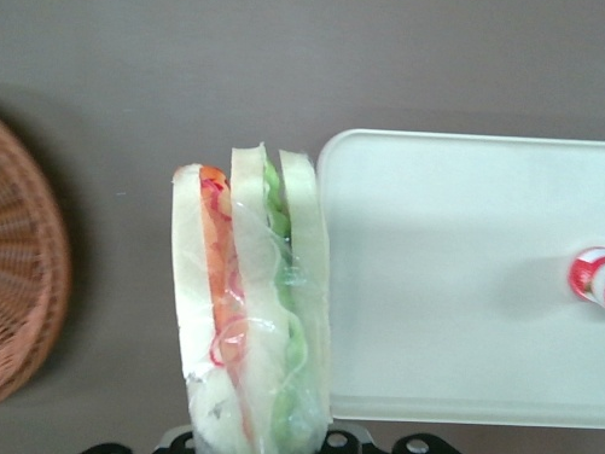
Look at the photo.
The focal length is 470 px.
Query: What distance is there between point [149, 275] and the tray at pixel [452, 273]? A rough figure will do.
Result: approx 11 in
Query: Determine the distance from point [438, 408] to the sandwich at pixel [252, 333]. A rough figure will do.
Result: 16 in
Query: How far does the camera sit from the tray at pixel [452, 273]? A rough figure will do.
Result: Around 17 in.
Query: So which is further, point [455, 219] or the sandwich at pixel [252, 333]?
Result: That's point [455, 219].
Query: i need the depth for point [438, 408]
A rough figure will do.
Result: 17 in.
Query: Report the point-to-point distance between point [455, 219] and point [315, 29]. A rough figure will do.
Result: Roughly 8 in.
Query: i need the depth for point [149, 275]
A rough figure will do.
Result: Roughly 16 in.
